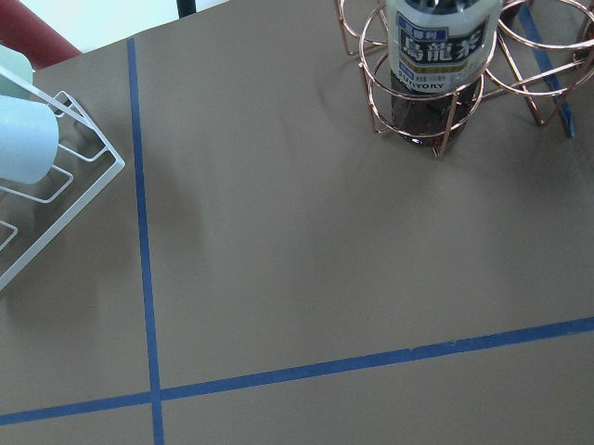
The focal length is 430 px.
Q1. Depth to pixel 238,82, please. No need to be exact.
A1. 45 cm

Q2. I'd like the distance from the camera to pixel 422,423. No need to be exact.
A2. 34 cm

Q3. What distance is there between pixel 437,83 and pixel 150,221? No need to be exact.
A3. 30 cm

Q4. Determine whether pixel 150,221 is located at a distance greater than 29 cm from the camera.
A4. yes

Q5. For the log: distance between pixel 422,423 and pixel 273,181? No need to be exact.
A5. 24 cm

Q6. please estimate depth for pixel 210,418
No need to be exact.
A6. 38 cm

